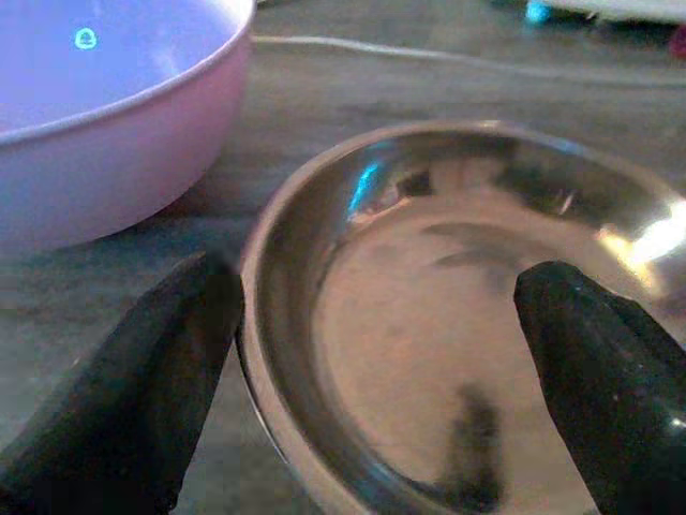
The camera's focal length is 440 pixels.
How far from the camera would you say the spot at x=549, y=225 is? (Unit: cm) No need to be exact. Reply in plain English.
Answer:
About 17 cm from the camera.
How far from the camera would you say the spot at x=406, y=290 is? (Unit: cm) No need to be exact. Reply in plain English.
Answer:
About 15 cm from the camera.
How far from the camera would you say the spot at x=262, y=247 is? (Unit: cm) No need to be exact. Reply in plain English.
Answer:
About 12 cm from the camera.
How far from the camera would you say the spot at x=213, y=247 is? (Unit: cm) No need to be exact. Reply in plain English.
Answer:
About 15 cm from the camera.
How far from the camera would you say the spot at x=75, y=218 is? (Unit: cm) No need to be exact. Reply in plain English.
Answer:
About 12 cm from the camera.
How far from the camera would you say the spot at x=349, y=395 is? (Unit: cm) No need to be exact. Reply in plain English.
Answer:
About 12 cm from the camera.
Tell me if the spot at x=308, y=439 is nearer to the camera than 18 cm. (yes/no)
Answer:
Yes
